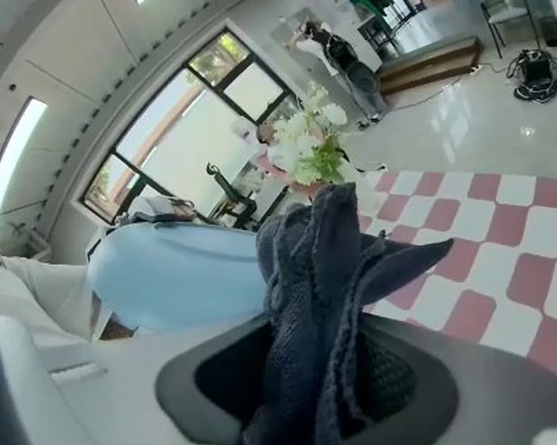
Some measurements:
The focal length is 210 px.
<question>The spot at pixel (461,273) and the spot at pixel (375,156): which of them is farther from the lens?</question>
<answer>spot at pixel (375,156)</answer>
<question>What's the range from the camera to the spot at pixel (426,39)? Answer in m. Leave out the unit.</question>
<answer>2.22</answer>
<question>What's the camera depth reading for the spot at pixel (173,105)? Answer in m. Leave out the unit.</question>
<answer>2.97</answer>
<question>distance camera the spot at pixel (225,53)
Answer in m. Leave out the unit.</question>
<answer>2.88</answer>
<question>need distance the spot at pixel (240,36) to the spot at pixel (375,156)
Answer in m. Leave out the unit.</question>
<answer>3.01</answer>
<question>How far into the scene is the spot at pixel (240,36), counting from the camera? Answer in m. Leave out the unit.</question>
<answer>2.73</answer>
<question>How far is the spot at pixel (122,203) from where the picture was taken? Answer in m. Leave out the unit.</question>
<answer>3.04</answer>
